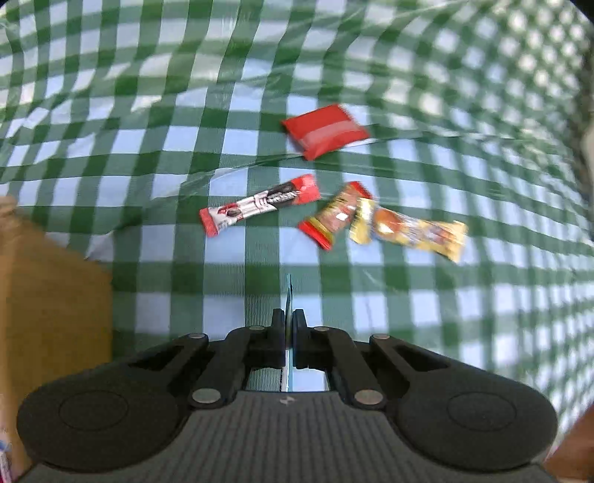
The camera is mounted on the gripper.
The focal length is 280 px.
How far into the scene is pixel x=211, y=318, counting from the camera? roughly 0.200 m
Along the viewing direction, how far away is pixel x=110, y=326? roughly 0.183 m
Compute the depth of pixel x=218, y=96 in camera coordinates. roughly 0.255 m
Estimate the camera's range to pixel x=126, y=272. roughly 0.198 m
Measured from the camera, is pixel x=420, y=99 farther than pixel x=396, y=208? yes
